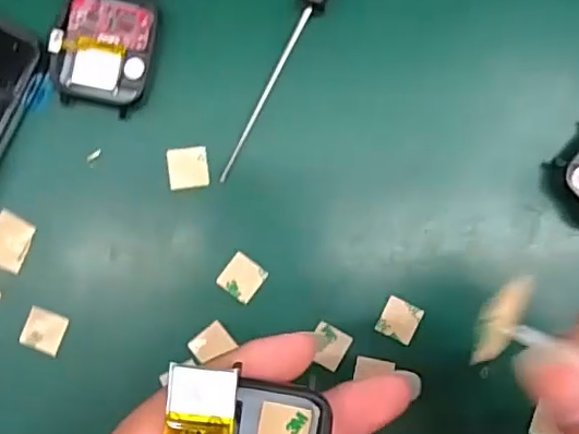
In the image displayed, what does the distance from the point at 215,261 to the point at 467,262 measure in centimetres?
10.2

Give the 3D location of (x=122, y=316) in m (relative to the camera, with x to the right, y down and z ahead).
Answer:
(-0.067, 0.040, 0.243)

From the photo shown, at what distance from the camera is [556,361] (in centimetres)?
13.9

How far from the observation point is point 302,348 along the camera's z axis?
0.633ft

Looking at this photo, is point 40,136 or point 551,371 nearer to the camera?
point 551,371

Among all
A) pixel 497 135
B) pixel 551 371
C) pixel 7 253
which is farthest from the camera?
pixel 497 135

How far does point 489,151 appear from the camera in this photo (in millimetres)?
271

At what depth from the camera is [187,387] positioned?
0.563ft

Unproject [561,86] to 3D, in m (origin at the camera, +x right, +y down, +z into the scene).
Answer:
(0.113, -0.054, 0.278)

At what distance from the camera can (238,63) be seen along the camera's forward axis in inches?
9.94

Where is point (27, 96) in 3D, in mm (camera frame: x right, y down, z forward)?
(-101, -46, 241)

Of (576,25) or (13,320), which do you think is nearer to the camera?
(13,320)

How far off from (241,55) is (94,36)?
0.186ft

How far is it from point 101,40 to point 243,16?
56mm

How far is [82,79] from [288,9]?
0.280 ft

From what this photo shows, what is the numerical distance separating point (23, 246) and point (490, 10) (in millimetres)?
221

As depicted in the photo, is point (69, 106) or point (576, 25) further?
point (576, 25)

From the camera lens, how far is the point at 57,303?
0.242 m

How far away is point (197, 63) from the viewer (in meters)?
0.250

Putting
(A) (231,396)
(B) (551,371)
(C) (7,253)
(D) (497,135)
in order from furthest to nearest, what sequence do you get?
(D) (497,135) → (C) (7,253) → (A) (231,396) → (B) (551,371)

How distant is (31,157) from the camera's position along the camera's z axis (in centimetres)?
24.3

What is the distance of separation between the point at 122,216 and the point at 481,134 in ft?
0.501

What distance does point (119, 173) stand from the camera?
0.248 metres
